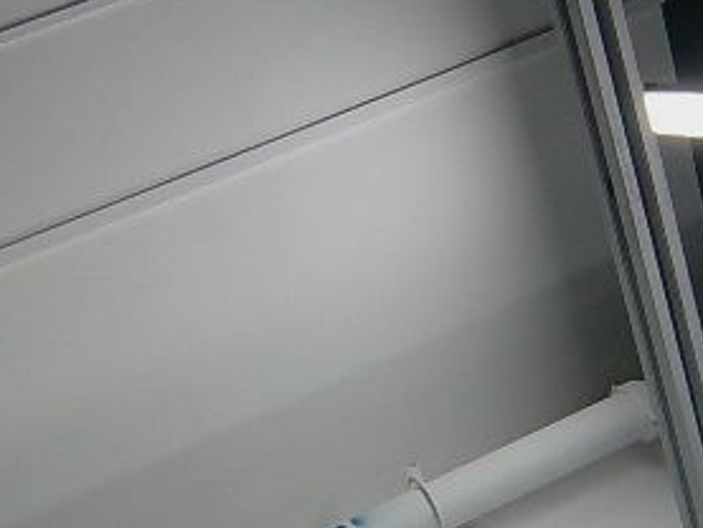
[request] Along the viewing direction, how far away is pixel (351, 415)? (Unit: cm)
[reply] 284.5
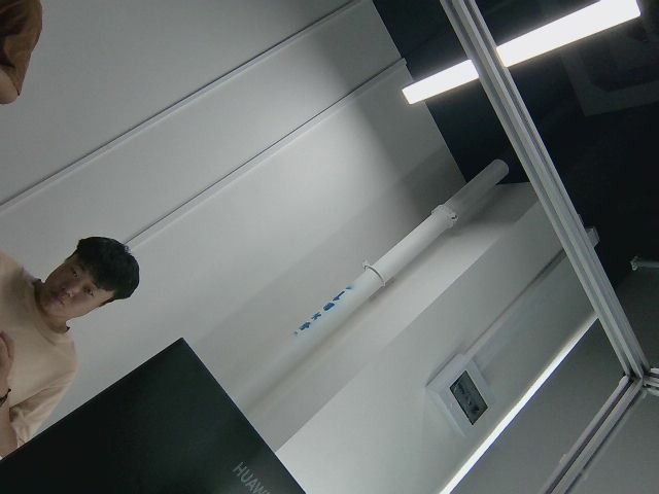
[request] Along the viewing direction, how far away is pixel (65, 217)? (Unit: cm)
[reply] 216.3
